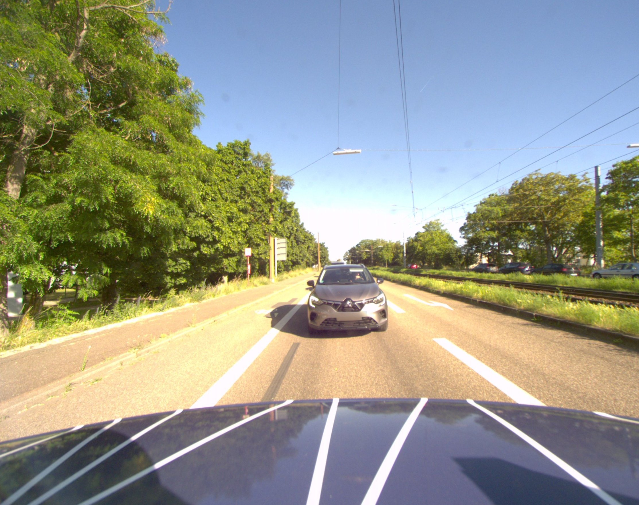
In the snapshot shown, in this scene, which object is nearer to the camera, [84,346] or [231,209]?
[84,346]

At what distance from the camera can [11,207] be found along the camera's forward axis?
6562mm

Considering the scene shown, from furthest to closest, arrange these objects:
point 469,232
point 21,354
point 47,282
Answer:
point 469,232
point 47,282
point 21,354

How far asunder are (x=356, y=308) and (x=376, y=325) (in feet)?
1.74

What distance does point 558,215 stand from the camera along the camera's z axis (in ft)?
103

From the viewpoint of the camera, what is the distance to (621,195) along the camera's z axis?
2102 centimetres

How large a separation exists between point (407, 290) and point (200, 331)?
38.4 feet

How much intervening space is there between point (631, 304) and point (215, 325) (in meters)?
14.2

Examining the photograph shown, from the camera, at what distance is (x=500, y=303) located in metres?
7.72

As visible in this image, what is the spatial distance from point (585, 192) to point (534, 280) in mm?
24231

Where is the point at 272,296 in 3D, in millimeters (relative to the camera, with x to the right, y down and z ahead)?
(-2602, 2524, 14891)

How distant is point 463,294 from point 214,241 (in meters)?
11.4

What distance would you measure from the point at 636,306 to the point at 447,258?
2306 inches

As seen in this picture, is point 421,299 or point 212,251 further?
point 212,251

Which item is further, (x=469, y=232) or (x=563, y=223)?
(x=469, y=232)

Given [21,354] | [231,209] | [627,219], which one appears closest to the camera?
[21,354]

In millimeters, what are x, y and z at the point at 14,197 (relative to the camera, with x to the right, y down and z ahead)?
(-7377, -1313, 6973)

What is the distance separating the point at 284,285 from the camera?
2301cm

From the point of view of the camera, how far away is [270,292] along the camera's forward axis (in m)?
17.1

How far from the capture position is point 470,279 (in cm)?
2393

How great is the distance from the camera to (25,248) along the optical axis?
6204 mm

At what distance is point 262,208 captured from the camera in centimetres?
2376

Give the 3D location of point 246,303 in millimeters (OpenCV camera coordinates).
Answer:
(-3305, 2371, 12146)
